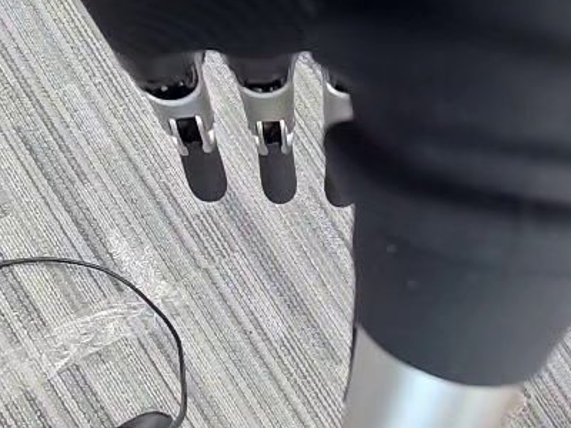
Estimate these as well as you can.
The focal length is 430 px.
Tell me the distance between the camera and the spot at pixel (x=250, y=2). Roughly is fine. 54 mm
Find the depth of the spot at pixel (x=521, y=86). Roughly is fine. 36 mm
Given the spot at pixel (x=147, y=384) and the spot at pixel (x=464, y=236), return the one farther from the camera. The spot at pixel (x=147, y=384)
I'm wondering how far the spot at pixel (x=147, y=384) is from the spot at pixel (x=464, y=236). Roughly is fine. 569 mm
